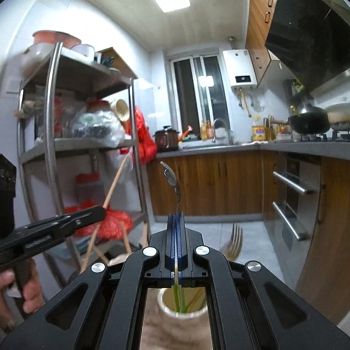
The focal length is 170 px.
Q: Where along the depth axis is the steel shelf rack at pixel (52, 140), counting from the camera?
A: About 16.0 inches.
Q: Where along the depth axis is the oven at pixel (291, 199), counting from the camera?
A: About 27.8 inches.
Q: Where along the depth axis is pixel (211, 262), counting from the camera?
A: About 2.7 inches.
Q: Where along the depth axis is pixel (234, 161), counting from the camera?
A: About 58.8 inches.
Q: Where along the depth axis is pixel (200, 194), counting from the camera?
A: About 64.7 inches.
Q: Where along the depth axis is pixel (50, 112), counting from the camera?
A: About 15.4 inches.
